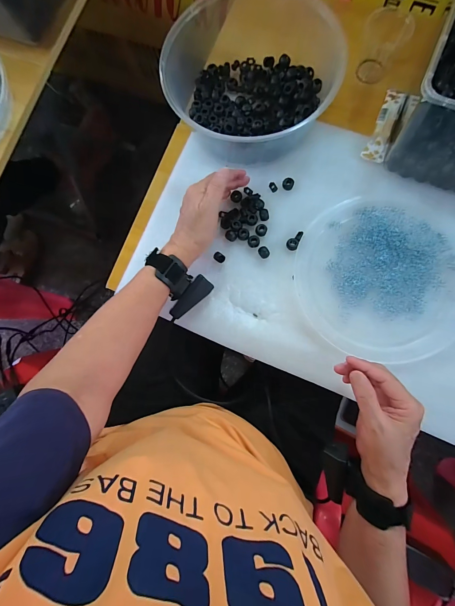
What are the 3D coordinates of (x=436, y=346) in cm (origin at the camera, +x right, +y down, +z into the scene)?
(29.2, 6.1, 38.8)

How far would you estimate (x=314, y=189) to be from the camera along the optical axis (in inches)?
16.80

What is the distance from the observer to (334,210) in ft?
1.373

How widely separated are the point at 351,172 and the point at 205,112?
9.91 inches

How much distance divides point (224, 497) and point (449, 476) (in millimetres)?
807

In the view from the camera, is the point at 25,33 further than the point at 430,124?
Yes

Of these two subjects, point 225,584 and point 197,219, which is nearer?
point 225,584

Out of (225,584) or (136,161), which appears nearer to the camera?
(225,584)

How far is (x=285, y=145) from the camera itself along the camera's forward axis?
0.421 metres

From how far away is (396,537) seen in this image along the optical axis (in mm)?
315

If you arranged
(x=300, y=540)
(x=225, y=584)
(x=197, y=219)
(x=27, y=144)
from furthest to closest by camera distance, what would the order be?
(x=27, y=144), (x=197, y=219), (x=300, y=540), (x=225, y=584)

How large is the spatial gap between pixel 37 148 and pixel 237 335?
1.307m

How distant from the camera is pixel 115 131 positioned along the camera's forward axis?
99.8 centimetres

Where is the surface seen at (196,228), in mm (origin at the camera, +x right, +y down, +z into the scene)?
(-40, -97, 361)

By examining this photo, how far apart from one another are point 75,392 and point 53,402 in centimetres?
2.8

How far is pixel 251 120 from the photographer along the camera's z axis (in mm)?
439

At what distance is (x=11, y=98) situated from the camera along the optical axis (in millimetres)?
448

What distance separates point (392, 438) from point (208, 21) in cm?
85.6

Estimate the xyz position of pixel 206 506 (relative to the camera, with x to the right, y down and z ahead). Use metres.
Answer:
(-0.018, 0.172, 0.233)

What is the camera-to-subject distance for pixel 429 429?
386 millimetres

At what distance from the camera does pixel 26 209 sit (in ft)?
3.017

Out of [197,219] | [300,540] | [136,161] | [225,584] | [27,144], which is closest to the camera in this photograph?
[225,584]

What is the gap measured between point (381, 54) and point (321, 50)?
0.113 meters
